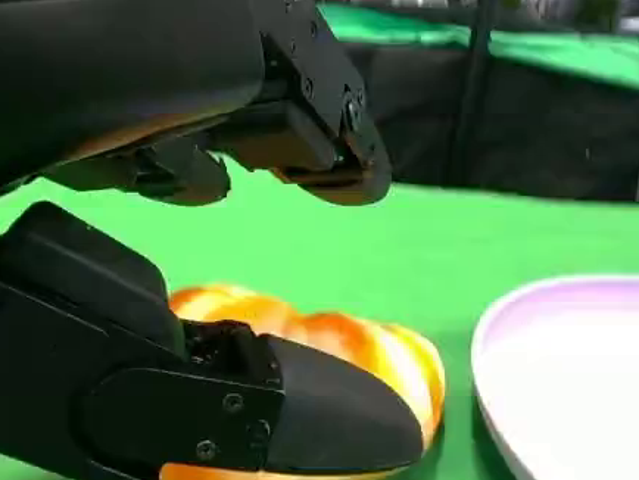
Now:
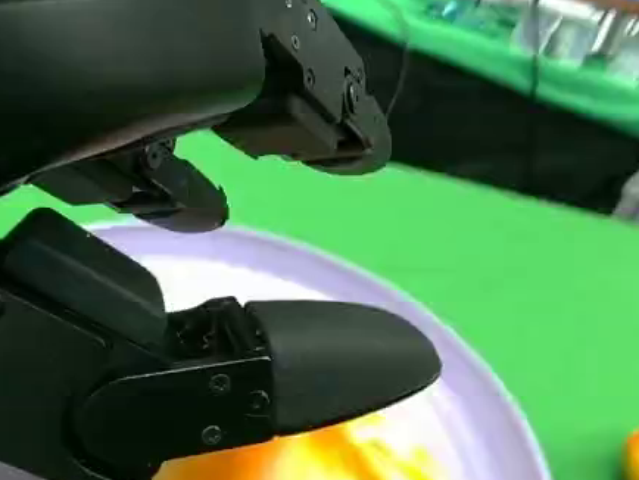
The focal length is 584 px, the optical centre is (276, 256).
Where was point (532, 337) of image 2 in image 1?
out of view
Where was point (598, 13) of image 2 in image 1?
out of view
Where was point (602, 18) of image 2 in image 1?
out of view
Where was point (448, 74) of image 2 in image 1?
out of view
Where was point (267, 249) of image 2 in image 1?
out of view
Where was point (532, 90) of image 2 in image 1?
out of view
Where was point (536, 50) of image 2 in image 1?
out of view
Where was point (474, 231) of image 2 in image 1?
out of view
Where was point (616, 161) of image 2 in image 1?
out of view
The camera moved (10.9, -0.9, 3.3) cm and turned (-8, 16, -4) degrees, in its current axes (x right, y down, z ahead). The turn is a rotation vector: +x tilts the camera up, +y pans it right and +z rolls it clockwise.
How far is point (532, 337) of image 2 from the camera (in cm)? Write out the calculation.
Match in image 1: out of view, so can't triangulate
Estimated depth ≈ 29.6 cm
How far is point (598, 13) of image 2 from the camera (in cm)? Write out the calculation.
Match in image 1: out of view, so can't triangulate
Estimated depth ≈ 79.9 cm
